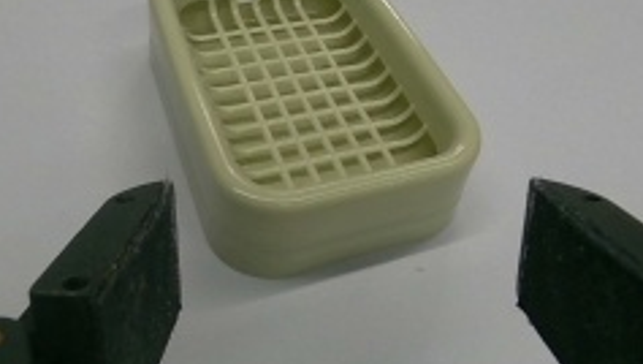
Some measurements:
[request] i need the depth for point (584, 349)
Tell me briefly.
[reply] Depth: 87 millimeters.
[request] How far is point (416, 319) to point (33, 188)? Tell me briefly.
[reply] roughly 129 millimeters
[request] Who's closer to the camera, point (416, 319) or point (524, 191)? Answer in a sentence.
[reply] Pretty sure it's point (416, 319).
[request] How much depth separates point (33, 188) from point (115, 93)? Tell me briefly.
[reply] 32 millimeters farther.
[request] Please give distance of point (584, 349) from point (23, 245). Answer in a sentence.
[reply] They're about 156 millimeters apart.
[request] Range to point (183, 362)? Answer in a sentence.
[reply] It's 159 millimeters away.
